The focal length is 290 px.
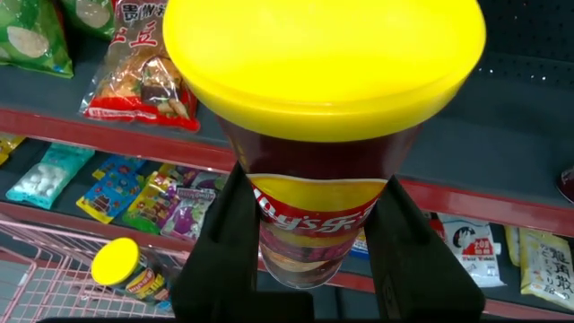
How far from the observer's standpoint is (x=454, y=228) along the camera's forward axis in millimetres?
770

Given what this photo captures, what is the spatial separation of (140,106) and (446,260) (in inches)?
17.38

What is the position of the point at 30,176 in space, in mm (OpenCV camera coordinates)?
(-713, 26, 813)

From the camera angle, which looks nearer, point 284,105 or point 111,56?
point 284,105

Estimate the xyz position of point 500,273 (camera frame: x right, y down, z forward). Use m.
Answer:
(0.555, 0.275, 0.751)

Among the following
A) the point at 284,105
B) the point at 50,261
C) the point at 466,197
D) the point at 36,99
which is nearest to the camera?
the point at 284,105

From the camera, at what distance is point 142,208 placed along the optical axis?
2.531ft

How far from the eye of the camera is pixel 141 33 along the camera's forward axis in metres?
0.43

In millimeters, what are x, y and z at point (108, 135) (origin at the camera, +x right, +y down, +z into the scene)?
(-263, -47, 431)

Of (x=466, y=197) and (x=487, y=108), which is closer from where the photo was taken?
(x=466, y=197)

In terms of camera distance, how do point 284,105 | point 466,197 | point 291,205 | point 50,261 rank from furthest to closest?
point 50,261 → point 466,197 → point 291,205 → point 284,105

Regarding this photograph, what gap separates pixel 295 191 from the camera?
0.223 feet

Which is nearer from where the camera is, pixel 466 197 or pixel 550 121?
pixel 466 197

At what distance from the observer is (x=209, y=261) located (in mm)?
71

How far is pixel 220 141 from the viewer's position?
420 millimetres

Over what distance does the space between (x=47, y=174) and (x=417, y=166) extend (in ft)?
3.12

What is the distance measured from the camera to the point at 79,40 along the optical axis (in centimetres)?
55.4

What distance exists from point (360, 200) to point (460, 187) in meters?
0.36

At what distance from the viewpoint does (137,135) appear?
42.0 cm

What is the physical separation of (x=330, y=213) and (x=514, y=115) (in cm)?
57.0

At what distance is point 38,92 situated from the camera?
18.75 inches

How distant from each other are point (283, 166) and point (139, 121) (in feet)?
1.42

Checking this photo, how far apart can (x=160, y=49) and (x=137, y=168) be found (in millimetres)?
539
